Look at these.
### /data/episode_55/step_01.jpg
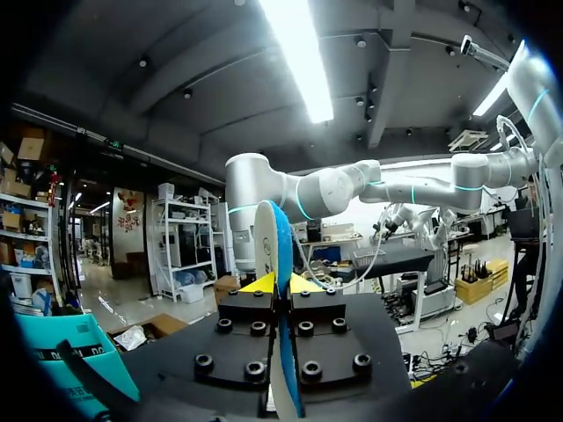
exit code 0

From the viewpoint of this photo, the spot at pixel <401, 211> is 1.3 m away.
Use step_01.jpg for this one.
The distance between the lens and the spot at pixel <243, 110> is 3.1 m.
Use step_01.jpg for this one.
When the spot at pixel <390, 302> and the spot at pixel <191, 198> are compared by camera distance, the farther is the spot at pixel <191, 198>.
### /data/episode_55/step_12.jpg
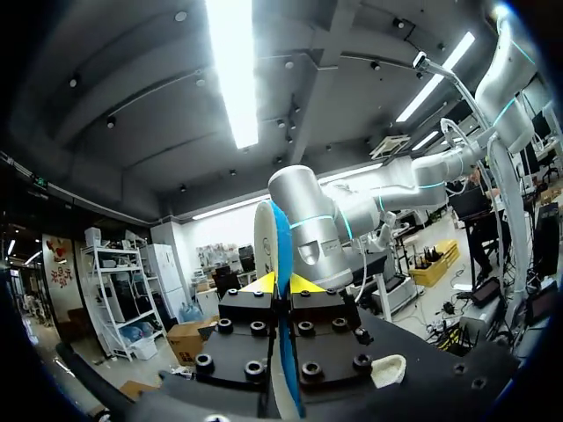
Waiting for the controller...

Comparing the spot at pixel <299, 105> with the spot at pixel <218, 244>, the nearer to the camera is the spot at pixel <299, 105>.
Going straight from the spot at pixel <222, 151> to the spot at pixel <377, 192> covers 3.5 m.
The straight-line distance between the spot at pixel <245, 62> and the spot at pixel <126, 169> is 3.3 m.
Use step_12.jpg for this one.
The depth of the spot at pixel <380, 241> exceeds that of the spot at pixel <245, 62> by 0.8 m.
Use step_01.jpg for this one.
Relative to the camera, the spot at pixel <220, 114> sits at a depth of 3.1 m.
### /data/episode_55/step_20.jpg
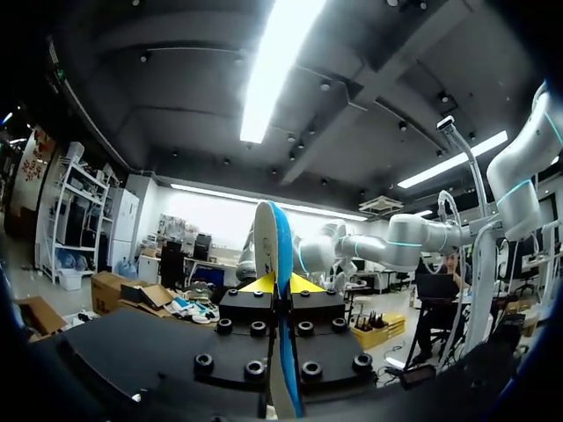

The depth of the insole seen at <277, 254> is 0.1 m.
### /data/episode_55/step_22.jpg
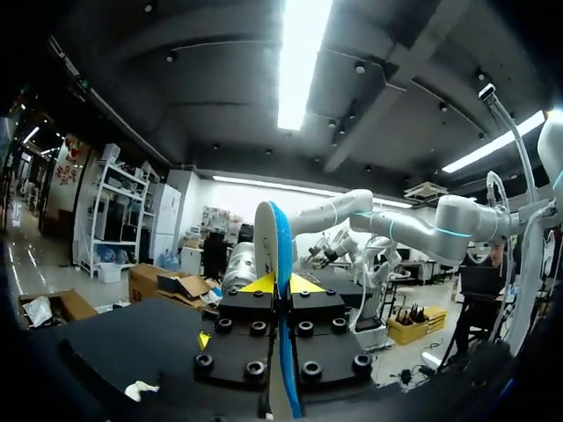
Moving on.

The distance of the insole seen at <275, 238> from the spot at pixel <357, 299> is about 1.4 m.
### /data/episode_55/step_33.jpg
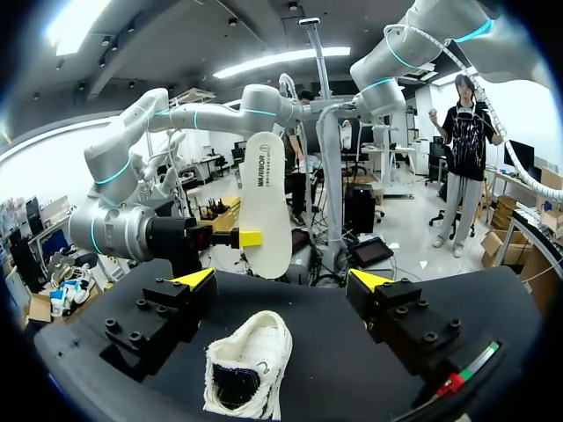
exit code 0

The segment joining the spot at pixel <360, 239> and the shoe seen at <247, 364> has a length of 1.2 m.
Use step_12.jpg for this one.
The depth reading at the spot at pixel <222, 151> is 3.6 m.
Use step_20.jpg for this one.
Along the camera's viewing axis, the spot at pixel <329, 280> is 2.0 m out.
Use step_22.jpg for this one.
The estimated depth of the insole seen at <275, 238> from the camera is 0.1 m.
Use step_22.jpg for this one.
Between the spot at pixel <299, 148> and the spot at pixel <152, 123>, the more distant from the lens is the spot at pixel <299, 148>.
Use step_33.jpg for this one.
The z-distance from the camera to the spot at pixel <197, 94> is 3.8 m.
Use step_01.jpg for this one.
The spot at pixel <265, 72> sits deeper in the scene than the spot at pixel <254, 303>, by 2.1 m.
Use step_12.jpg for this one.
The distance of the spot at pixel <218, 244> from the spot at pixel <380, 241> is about 4.1 m.
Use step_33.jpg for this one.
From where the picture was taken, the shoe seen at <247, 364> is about 0.2 m away.
